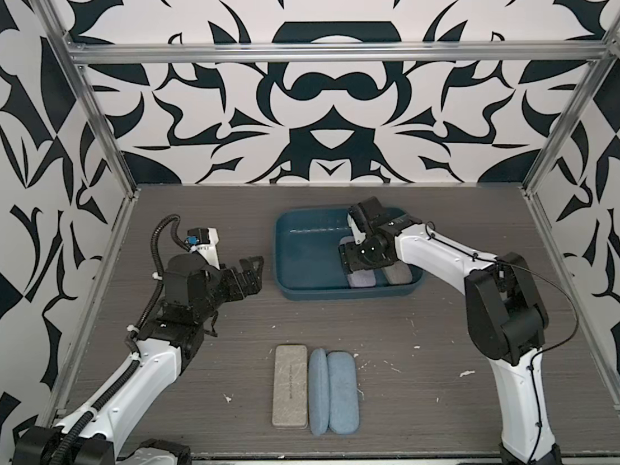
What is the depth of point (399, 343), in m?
0.931
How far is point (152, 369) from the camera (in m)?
0.546
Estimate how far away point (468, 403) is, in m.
0.859
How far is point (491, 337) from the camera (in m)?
0.573
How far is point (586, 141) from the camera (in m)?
1.045
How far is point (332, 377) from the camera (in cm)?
84.8
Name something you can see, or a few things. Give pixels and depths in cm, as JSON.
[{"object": "beige flat glasses case", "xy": [290, 386], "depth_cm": 83.9}, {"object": "aluminium cage frame", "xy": [412, 47], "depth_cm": 97.3}]
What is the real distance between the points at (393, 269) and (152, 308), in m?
0.565
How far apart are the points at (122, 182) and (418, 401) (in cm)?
97.5
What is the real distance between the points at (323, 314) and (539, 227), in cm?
67.5
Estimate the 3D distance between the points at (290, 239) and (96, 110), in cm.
57.6
